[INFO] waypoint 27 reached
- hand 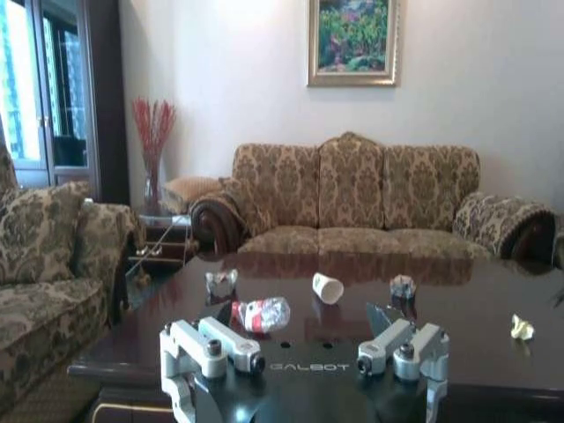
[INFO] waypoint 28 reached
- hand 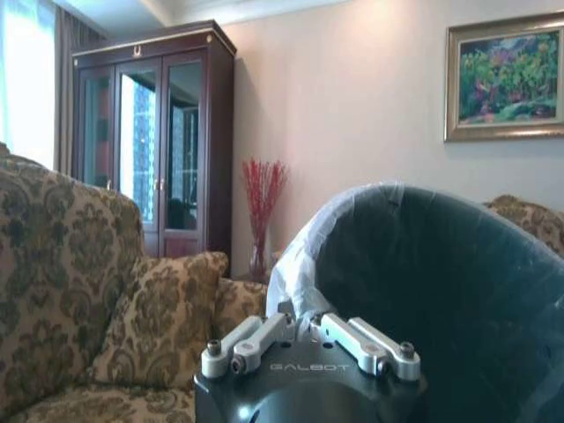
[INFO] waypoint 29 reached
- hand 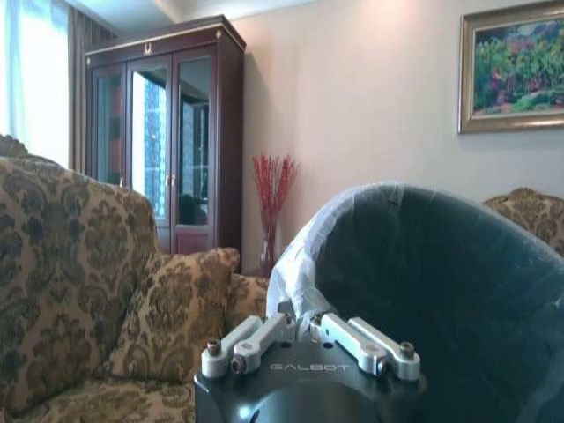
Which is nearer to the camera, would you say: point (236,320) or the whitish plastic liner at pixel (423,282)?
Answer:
whitish plastic liner at pixel (423,282)
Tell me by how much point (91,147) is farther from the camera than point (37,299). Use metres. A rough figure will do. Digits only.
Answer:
1.9
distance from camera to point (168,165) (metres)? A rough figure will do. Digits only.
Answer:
2.4
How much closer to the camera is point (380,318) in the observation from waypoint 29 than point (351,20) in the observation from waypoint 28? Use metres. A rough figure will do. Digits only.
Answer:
2.1
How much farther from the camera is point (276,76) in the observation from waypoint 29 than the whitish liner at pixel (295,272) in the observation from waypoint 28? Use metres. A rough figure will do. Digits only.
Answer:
2.4
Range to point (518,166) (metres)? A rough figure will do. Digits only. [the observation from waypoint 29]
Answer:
2.0
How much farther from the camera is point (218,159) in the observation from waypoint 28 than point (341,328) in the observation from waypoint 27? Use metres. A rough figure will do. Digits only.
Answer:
1.6
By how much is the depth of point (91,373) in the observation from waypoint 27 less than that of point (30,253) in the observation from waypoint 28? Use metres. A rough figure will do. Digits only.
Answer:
0.2
